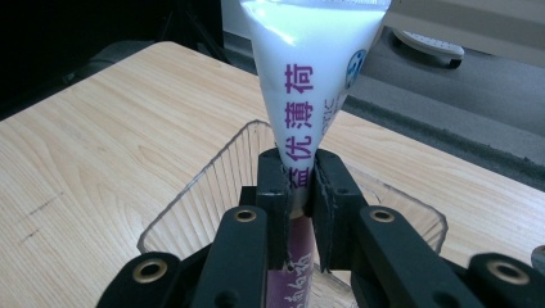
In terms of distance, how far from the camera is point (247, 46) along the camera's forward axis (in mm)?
1593

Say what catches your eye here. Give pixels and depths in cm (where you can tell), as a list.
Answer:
- clear ribbed plastic container (194, 198)
- white soft tube (309, 77): 7.9 cm

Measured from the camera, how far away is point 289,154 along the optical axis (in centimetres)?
9.0

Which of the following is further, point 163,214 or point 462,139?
point 462,139

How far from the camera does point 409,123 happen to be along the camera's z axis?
1233mm

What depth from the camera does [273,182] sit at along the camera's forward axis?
0.081 m

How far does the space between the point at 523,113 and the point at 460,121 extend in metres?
0.332

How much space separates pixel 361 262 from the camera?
0.234 ft

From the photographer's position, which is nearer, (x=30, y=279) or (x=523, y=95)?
(x=30, y=279)

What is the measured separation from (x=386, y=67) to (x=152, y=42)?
129.7cm

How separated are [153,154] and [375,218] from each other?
10.69 inches

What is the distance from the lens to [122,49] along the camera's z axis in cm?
151.8

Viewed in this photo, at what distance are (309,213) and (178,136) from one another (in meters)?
0.250

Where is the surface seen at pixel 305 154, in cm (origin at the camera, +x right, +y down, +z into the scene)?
(1.1, 0.0, 8.9)

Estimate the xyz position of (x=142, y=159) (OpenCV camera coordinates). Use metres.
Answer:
(-0.135, 0.006, 0.289)

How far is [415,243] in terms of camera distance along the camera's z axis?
6.0cm

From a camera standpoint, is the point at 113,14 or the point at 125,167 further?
the point at 113,14

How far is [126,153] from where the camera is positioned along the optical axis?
0.965ft
